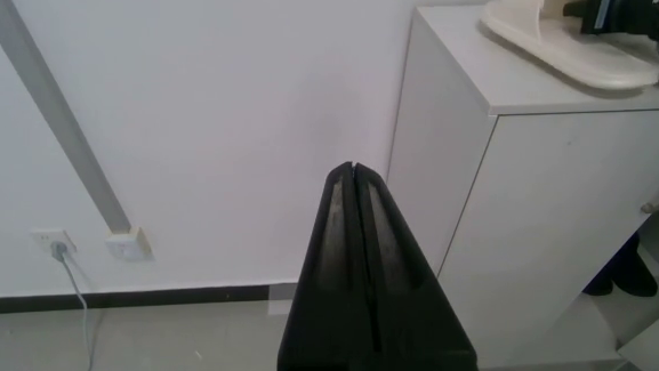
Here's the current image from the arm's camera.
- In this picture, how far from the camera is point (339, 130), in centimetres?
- 61.8 centimetres
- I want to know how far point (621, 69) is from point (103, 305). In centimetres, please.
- 106.2 centimetres
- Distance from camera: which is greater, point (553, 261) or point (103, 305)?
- point (103, 305)
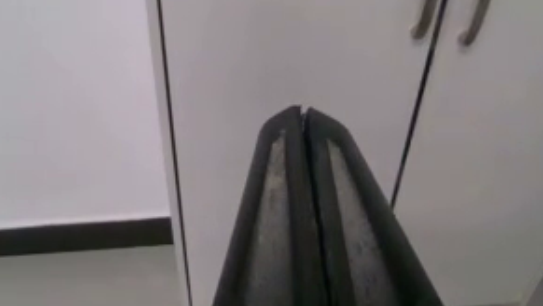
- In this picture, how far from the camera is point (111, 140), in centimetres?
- 87.9 centimetres
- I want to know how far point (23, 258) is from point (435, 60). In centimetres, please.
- 77.2 centimetres
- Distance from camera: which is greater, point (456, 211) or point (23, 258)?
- point (23, 258)
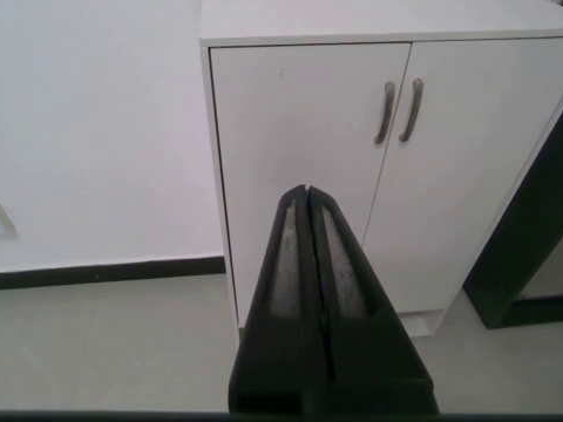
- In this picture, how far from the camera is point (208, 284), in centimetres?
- 101.7 centimetres
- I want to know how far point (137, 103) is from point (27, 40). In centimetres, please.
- 18.8 centimetres
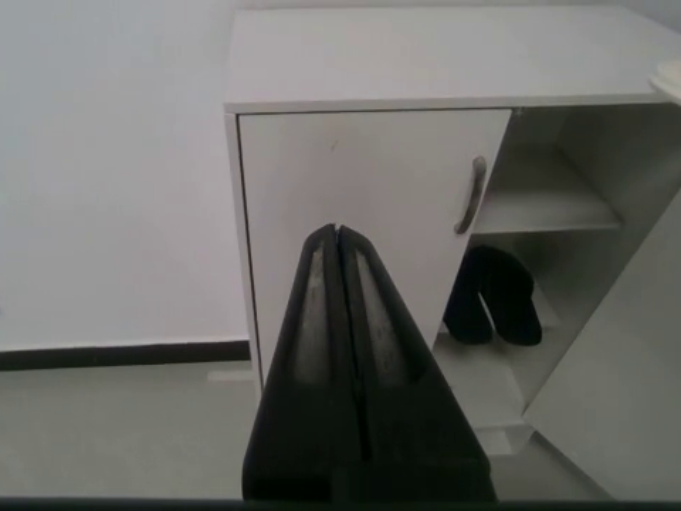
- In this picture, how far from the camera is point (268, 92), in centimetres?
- 36.1 centimetres
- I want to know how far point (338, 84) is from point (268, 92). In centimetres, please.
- 5.8 centimetres
